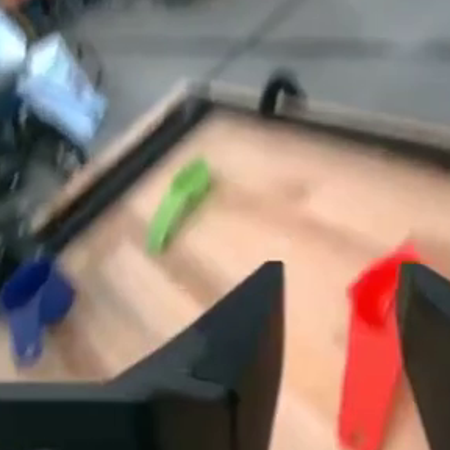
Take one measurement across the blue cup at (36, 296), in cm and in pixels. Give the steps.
Real span ≈ 8.7 cm
Edges: (11, 336), (56, 267)
Span in pixels = √((56 - 11)² + (336 - 267)²) = 82 px
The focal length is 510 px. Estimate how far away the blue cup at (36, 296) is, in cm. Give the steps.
Distance from the camera = focal length · real span / span in pixels = 510 · 8.7 / 82 = 54.1 cm
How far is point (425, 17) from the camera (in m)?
2.780
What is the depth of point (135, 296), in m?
0.531
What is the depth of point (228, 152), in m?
0.659
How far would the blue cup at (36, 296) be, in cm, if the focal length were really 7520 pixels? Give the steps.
Distance from the camera = focal length · real span / span in pixels = 7520 · 8.7 / 82 = 797.9 cm
